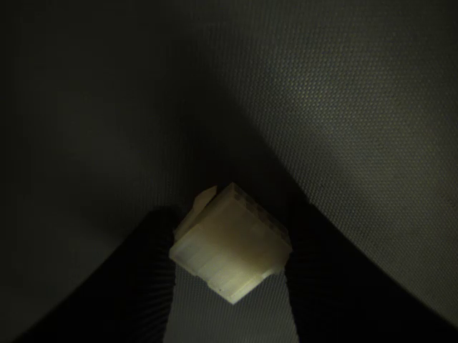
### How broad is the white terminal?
That'd be about 2.8 centimetres.

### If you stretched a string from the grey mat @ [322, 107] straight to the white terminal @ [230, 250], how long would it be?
Roughly 4.6 centimetres in a straight line.

